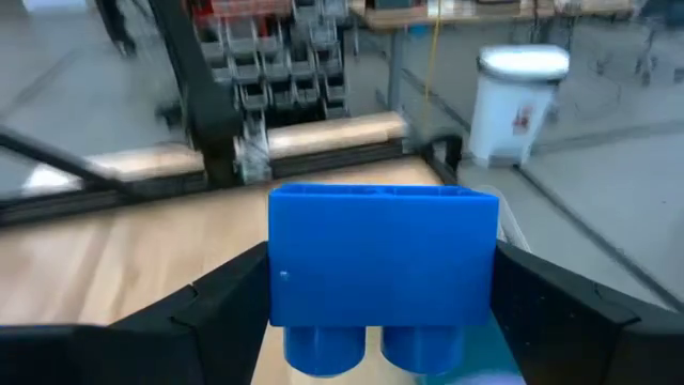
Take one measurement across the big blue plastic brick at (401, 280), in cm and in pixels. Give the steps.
Physical size ~ 5.9 cm
Endpoints: (272, 279), (490, 282)
Size in the image = sqrt((490 - 272)**2 + (282 - 279)**2) = 218 px
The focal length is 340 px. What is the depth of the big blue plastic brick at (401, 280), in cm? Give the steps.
Distance = focal length * physical size / size in the image = 340 * 5.9 / 218 = 9.2 cm
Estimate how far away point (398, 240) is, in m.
0.09
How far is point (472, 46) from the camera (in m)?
3.99
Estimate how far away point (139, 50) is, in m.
2.35
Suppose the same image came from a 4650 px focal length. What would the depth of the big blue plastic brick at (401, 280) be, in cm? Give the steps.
Distance = focal length * physical size / size in the image = 4650 * 5.9 / 218 = 125.8 cm
